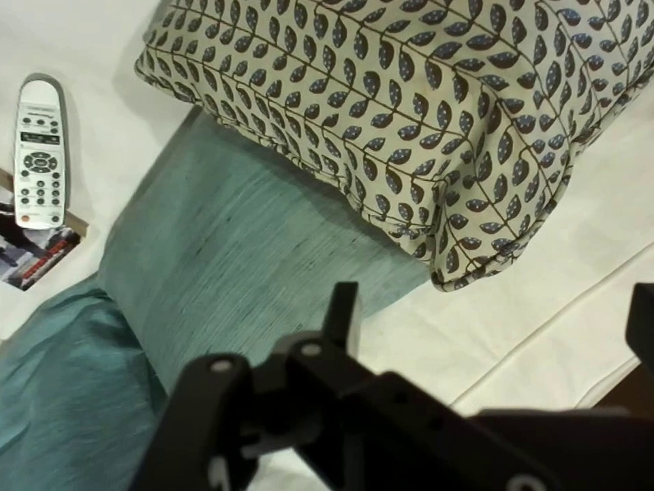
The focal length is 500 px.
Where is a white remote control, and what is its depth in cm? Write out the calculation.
Location: (41, 123)
Edge pixels: (38, 229), (44, 75)
Size in pixels = √((44 − 38)² + (229 − 75)²) = 154 px
Real size ≈ 17.2 cm
Distance = focal length × real size ÷ size in pixels = 500 × 17.2 ÷ 154 = 55.8 cm
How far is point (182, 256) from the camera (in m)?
0.512
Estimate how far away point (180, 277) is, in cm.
51.1
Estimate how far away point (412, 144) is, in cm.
38.3
